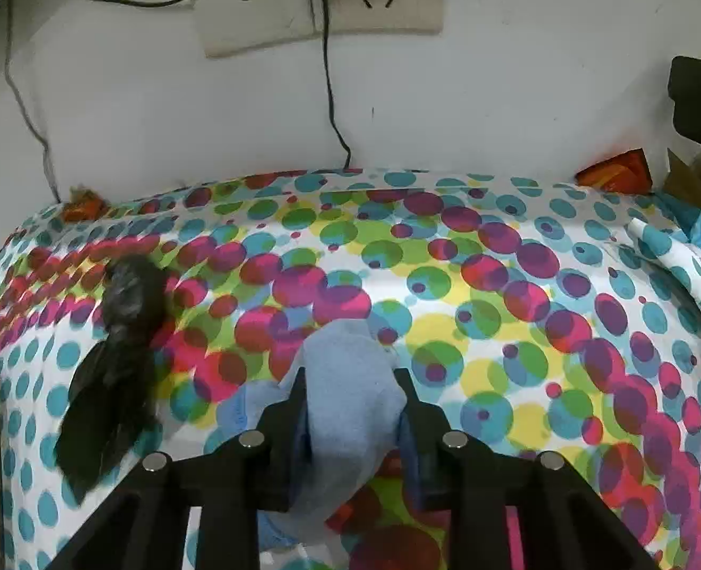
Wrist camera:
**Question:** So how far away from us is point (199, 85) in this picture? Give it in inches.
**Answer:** Around 8.0 inches.

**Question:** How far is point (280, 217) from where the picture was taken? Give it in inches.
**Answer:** Around 8.9 inches.

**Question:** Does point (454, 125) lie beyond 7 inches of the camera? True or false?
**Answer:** True.

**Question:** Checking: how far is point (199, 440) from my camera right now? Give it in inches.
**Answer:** Around 5.1 inches.

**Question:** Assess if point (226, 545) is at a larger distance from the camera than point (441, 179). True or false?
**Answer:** False.

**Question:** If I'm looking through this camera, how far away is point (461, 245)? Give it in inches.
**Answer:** Around 7.6 inches.

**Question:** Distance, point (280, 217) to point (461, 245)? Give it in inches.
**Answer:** Around 4.9 inches.

